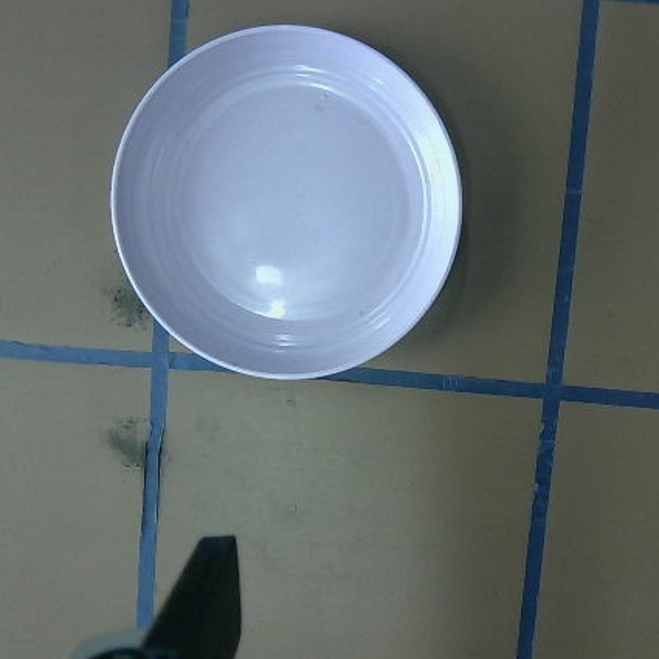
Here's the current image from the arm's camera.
Measure the width of the plate from the image. Answer in cm.
~19.7 cm.
Say the depth of the plate. Answer in cm.
~42.7 cm.
